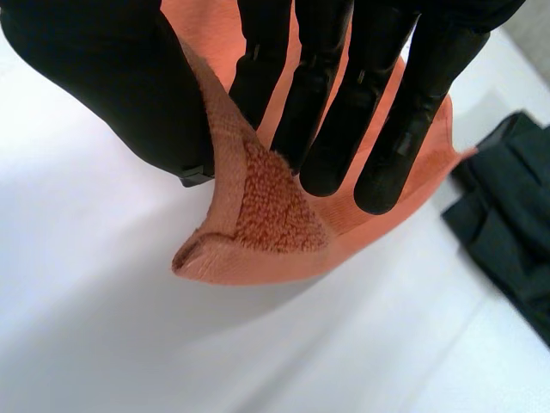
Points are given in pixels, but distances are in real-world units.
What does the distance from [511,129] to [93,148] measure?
43.8 cm

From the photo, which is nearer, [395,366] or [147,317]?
[147,317]

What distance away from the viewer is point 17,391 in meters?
0.162

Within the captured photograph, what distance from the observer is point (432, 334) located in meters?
0.274

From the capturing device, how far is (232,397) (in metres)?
0.198

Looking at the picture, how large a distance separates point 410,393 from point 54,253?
0.840 ft

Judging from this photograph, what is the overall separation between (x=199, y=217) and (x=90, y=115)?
10.2cm

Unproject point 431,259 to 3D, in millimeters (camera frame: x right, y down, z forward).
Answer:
(145, 51, 306)

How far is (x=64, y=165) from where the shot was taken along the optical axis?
21.0 centimetres

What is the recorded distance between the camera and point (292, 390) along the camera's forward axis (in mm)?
213

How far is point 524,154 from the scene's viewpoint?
325 mm

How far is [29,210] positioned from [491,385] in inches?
14.28

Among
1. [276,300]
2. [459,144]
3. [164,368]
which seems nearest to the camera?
[164,368]

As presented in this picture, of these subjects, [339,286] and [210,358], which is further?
[339,286]

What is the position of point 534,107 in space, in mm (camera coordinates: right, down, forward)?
(411, -151, 524)

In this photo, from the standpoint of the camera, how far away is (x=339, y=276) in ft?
0.852

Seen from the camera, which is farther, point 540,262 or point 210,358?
point 540,262

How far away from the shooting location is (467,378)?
27.1cm

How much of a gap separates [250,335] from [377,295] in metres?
0.110

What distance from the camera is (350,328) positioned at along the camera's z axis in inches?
9.70

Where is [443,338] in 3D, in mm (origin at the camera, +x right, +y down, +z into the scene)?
(141, 111, 277)

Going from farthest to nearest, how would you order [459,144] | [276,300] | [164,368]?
1. [459,144]
2. [276,300]
3. [164,368]

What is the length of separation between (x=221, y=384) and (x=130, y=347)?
0.057 m
